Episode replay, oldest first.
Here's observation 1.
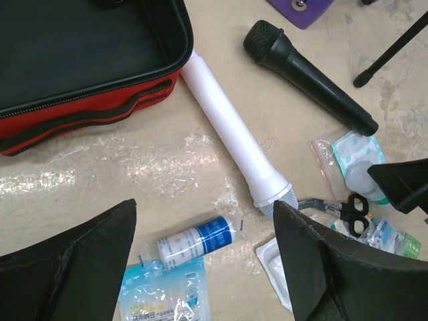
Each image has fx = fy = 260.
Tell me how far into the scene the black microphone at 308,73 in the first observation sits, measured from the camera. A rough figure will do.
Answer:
About 34 centimetres
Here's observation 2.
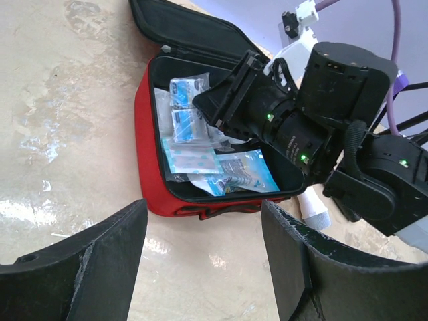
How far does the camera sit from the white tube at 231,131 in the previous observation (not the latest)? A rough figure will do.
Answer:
About 29 centimetres
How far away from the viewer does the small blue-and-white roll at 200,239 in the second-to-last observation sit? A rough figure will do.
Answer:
About 27 centimetres
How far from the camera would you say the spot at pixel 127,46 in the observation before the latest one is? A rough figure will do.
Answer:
About 29 centimetres
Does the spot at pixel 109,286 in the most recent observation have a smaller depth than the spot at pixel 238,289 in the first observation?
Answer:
Yes
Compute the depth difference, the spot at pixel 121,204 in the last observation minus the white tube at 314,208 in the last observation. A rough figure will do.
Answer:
About -13 centimetres
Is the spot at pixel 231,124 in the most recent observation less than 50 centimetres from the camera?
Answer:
Yes
